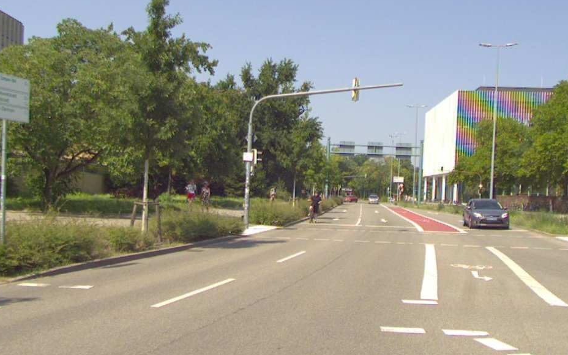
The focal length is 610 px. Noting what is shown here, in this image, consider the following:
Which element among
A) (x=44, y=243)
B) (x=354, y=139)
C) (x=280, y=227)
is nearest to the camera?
(x=44, y=243)

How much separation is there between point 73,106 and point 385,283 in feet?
54.1

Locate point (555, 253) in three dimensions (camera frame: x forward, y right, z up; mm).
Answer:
(16866, 7255, -1978)

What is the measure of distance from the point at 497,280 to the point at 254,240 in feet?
28.9

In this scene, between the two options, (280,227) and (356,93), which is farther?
(280,227)

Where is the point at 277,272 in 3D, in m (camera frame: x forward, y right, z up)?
(11.56, -0.13, -1.74)

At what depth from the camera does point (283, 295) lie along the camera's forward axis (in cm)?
888

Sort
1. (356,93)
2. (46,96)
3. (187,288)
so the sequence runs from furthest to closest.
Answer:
(356,93), (46,96), (187,288)

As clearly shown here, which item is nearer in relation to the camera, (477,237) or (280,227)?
(477,237)

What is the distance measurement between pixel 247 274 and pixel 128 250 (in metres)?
3.88

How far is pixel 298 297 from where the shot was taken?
8.72 meters

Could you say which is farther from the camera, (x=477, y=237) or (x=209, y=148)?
(x=209, y=148)

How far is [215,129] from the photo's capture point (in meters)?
38.4

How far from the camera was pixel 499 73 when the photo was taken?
149 ft

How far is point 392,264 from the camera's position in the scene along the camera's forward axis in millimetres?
13396

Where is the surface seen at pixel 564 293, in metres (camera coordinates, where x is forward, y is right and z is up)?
(10.05, 4.48, -1.80)

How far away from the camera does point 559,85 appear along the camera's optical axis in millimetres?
80567

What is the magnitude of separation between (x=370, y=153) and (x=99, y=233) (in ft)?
198

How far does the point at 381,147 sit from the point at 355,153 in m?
3.12

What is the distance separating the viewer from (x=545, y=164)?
253 feet

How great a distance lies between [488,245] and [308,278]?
10087 mm

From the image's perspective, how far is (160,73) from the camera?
15222 mm

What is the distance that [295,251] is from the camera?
1583cm
